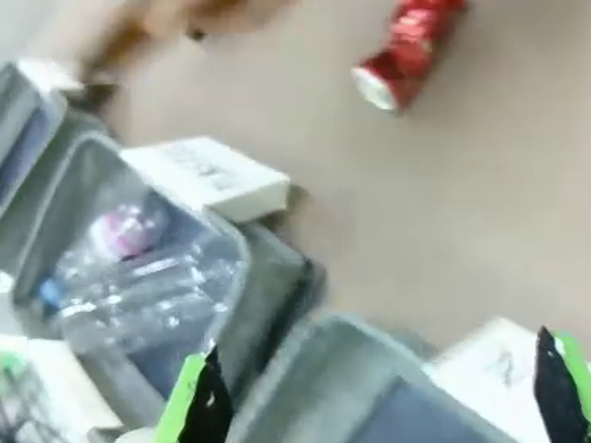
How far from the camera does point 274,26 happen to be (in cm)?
62.1

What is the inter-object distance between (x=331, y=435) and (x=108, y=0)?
0.732 metres

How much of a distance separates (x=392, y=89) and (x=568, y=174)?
164 mm

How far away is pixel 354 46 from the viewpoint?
0.554m

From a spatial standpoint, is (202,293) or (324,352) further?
(202,293)

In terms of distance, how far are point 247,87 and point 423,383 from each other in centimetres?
36.4

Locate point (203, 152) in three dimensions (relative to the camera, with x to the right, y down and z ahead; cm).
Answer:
(-8.7, -6.4, 53.6)

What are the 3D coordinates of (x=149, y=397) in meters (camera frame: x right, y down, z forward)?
(-0.143, 0.169, 0.528)

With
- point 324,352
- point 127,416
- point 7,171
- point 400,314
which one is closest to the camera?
point 324,352

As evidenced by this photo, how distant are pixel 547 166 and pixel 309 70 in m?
0.264

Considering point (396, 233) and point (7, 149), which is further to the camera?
point (7, 149)

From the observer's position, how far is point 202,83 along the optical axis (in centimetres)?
64.9

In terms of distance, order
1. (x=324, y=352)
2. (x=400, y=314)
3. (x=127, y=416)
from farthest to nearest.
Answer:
(x=127, y=416)
(x=400, y=314)
(x=324, y=352)

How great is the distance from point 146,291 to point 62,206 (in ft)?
0.563

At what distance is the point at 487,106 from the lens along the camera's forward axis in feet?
1.510

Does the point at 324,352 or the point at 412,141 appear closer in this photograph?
the point at 324,352

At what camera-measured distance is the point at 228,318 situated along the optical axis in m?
0.405

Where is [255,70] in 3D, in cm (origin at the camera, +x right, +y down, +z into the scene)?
(-4.5, -16.4, 61.2)

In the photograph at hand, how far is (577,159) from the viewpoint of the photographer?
40.6 cm

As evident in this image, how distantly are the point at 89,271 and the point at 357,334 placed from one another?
0.999 feet

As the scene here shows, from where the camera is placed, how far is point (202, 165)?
1.658ft

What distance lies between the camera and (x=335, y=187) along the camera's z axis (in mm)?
511

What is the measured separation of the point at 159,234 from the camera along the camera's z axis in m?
0.589
